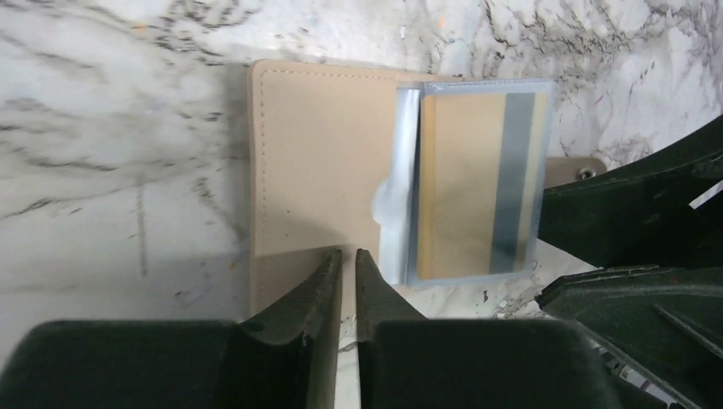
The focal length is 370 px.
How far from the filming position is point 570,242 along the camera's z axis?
0.610 feet

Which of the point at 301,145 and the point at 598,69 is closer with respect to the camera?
the point at 301,145

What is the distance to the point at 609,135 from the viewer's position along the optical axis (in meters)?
0.275

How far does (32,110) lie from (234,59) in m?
0.052

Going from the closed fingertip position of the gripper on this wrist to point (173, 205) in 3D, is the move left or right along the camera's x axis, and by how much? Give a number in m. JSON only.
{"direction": "left", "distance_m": 0.052}

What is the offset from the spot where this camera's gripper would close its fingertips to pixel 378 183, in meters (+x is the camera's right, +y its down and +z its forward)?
(0.013, -0.029, 0.001)

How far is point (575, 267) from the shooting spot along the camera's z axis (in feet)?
1.001

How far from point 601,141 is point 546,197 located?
14.2 centimetres

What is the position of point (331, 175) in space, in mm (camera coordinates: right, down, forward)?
(-12, -12, 134)

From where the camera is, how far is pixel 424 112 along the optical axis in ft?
0.500

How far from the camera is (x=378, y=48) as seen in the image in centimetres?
14.0

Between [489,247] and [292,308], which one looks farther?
[489,247]

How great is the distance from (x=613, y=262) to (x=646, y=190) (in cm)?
4.5

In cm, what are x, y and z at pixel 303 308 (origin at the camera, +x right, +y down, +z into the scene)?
(-1.4, 2.3, 8.4)

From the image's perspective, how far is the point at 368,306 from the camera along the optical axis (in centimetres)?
8.6

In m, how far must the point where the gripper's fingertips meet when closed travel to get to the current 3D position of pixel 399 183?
0.038

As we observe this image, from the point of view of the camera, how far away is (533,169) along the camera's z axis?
6.39 inches

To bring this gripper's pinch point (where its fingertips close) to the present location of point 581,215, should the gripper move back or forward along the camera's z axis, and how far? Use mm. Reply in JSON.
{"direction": "forward", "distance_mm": 27}

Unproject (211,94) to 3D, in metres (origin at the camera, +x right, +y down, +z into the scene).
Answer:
(-0.046, -0.035, 0.111)

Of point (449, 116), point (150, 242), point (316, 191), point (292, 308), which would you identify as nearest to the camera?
point (292, 308)

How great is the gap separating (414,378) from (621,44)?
0.998ft

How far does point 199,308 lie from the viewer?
0.127m

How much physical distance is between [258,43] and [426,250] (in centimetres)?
11.1

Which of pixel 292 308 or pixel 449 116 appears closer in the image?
pixel 292 308

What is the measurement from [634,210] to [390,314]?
15.7 centimetres

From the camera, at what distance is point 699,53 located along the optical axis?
337mm

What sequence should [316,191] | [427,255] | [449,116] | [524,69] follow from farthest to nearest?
1. [524,69]
2. [427,255]
3. [449,116]
4. [316,191]
